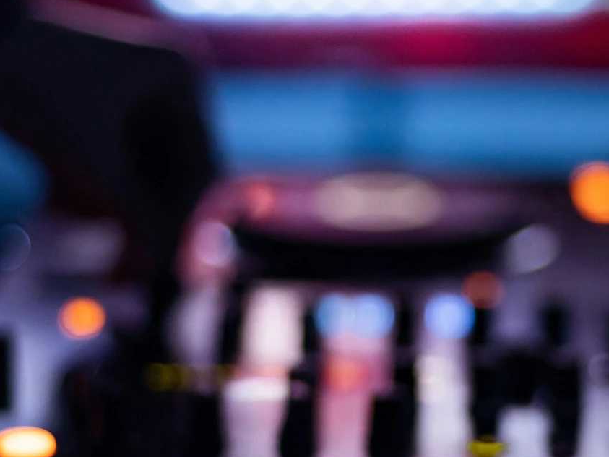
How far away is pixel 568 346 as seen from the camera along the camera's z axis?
104cm

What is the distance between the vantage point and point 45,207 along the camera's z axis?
145 centimetres

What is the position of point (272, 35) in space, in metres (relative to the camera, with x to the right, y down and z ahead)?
(-0.05, -0.28, 2.17)

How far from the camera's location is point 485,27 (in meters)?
2.14

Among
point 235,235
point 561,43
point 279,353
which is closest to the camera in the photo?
point 279,353

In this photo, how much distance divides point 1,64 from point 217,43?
984 mm

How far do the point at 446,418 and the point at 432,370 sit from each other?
92mm

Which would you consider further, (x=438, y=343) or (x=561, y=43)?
(x=561, y=43)

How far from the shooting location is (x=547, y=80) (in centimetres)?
216

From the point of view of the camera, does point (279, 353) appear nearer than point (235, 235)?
Yes

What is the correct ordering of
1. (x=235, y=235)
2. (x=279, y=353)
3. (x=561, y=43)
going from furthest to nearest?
(x=561, y=43), (x=235, y=235), (x=279, y=353)

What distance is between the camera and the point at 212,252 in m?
1.34

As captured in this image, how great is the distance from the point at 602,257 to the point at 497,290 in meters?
0.15

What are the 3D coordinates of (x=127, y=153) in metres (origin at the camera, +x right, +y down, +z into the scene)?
(-0.15, -0.06, 1.21)

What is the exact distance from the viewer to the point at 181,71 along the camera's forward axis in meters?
1.25

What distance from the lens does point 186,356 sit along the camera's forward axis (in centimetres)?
103

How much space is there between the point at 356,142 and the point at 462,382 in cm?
133

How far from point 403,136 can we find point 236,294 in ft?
3.80

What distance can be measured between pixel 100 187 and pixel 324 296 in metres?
0.20

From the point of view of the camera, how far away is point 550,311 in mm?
1038

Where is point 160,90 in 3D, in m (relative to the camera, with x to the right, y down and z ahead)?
(-0.12, -0.11, 1.24)

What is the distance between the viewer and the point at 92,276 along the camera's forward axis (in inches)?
48.3

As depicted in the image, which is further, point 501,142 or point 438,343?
point 501,142
